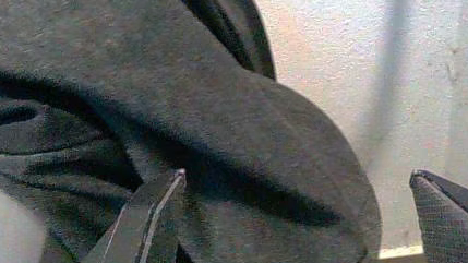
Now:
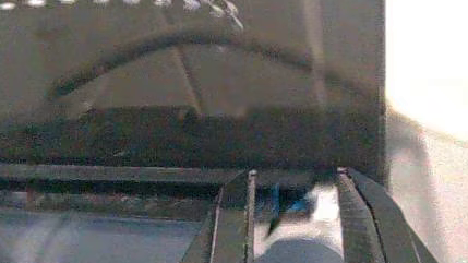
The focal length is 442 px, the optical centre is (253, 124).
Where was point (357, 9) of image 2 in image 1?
out of view
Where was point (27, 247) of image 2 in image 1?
out of view
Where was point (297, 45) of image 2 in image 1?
out of view
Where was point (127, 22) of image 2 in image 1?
out of view
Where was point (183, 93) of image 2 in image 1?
out of view
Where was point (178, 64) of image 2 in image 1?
out of view
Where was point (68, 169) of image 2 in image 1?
out of view
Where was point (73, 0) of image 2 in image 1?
out of view
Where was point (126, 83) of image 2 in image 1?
out of view
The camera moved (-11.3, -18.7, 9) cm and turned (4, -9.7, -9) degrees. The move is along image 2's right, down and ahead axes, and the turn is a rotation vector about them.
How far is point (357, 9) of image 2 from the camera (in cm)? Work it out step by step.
In image 1: out of view, so can't triangulate
Depth ≈ 20.5 cm
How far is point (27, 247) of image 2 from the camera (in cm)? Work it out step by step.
In image 1: out of view, so can't triangulate
Depth ≈ 33.6 cm
